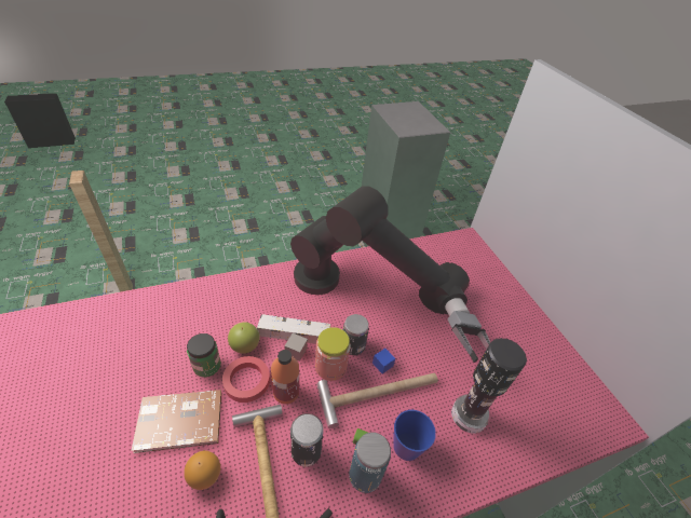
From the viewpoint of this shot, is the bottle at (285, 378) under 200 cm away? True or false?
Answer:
True
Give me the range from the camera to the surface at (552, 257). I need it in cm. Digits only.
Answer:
118.0
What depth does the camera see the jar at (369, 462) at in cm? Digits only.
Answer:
75.5
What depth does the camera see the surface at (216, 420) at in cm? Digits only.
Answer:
92.3
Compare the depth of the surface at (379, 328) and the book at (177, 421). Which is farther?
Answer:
surface at (379, 328)
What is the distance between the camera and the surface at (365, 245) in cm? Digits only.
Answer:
273.4
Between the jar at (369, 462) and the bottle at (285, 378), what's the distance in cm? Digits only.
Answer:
25.3
